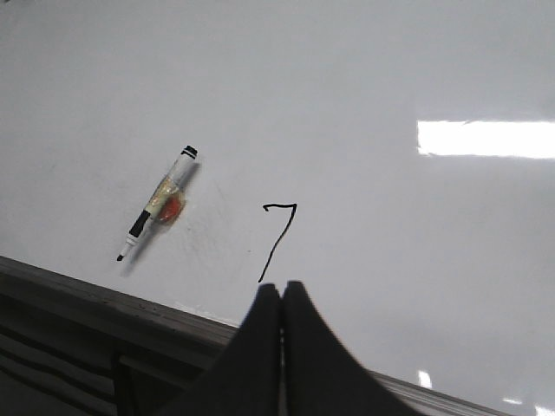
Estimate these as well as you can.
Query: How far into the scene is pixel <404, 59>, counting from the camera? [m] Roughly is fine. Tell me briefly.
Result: About 0.40 m.
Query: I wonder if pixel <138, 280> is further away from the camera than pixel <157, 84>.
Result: No.
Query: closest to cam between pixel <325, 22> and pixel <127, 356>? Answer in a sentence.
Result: That's pixel <325, 22>.
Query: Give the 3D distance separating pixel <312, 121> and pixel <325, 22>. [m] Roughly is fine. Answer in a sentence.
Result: It's about 0.12 m.
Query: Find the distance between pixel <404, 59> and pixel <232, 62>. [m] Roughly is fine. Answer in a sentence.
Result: It's about 0.20 m.
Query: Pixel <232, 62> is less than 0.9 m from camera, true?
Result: Yes.
